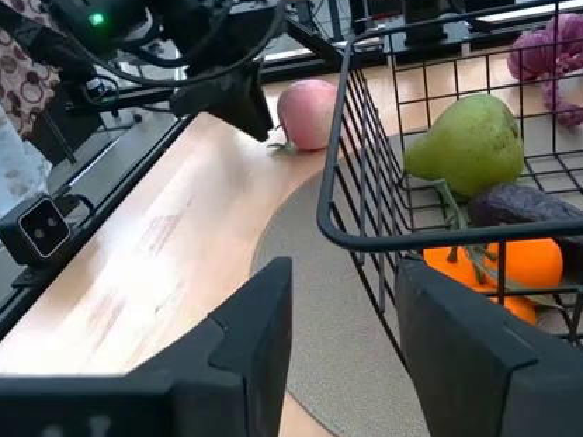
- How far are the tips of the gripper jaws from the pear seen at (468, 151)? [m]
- approximately 0.250 meters
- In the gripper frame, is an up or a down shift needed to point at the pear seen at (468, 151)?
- down
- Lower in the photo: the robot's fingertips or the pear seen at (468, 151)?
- the robot's fingertips
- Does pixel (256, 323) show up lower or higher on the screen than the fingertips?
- lower
